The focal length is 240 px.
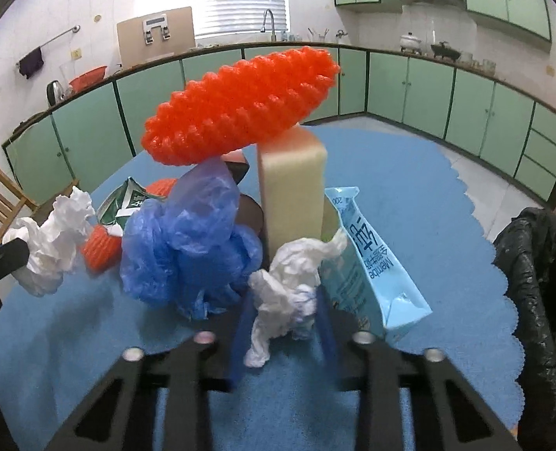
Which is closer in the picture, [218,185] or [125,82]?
[218,185]

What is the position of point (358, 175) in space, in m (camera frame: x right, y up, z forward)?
(0.095, 0.060, 0.269)

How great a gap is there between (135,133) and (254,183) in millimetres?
1396

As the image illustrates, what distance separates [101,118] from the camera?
103.1 cm

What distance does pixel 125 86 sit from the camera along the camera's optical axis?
1024mm

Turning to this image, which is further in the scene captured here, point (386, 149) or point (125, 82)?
point (125, 82)

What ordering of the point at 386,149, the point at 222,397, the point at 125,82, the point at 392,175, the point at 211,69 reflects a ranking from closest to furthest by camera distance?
the point at 222,397 → the point at 392,175 → the point at 386,149 → the point at 125,82 → the point at 211,69

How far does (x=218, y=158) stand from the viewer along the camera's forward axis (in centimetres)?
12.3

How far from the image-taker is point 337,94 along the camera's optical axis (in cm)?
191.2

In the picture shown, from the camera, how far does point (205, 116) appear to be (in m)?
0.106

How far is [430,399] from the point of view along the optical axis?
0.143 feet

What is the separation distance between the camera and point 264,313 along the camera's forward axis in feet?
0.369

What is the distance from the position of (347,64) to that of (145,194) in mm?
2290

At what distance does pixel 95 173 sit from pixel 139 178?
1.300m

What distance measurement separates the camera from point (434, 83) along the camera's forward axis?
55.71 inches

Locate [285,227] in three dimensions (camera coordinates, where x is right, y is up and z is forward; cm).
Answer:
(0.5, -0.1, 13.7)

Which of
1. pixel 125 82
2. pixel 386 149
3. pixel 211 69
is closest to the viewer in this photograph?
pixel 386 149

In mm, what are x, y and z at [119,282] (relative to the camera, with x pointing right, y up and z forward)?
(-140, -48, 172)

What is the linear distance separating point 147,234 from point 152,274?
0.022 meters

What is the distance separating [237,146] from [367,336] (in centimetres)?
10.9

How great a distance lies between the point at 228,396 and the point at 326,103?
7.208ft

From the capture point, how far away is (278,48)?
139.1 cm

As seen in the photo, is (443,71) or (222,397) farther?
(443,71)
